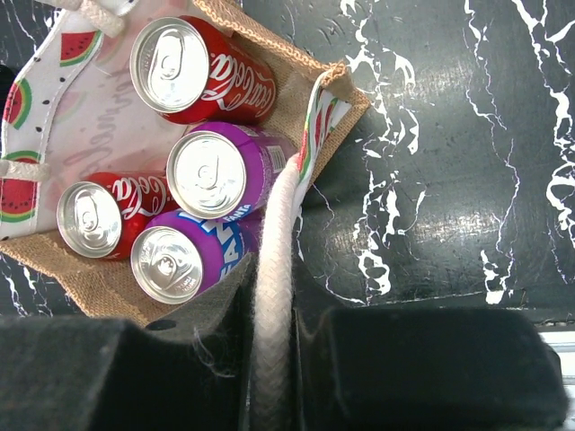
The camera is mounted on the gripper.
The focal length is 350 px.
(1) How distant is the point at (483, 123) from the point at (132, 308)? Give it in mm.
Solution: 288 mm.
(2) Give the depth of the point at (132, 308) relative to the camera. Give it in mm.
Solution: 229 mm.
(3) Is the point at (31, 160) more than 370 mm from where the picture was taken?
Solution: No.
(4) Which is nearer to the camera, would you say: the point at (331, 233) or the point at (22, 151)?
Solution: The point at (22, 151).
(5) how far is it the point at (31, 160) to the point at (101, 302)
Give it in mm.
Solution: 103 mm.
